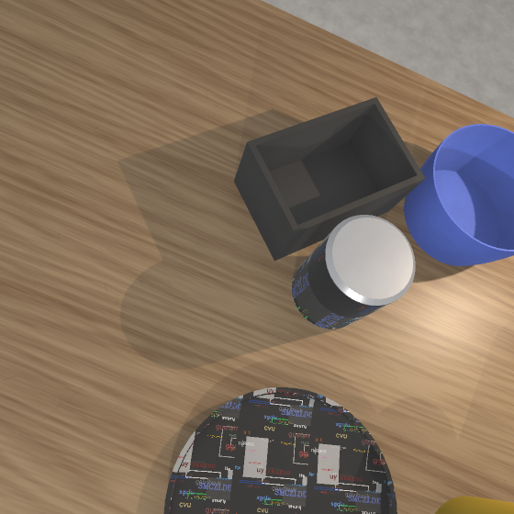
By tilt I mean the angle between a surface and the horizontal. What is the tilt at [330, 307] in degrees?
around 90 degrees

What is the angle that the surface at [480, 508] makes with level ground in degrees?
around 88 degrees

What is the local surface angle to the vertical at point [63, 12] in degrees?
around 90 degrees

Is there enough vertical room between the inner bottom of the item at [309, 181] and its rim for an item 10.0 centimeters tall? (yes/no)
no

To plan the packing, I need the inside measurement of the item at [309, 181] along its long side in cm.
around 12.8 centimeters

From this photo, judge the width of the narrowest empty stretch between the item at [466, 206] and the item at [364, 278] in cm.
around 6.7 centimeters

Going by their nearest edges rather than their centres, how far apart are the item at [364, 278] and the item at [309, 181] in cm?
around 1.2 centimeters

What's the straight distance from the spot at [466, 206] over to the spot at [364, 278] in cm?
around 23.2 centimeters

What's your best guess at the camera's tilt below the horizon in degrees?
around 69 degrees

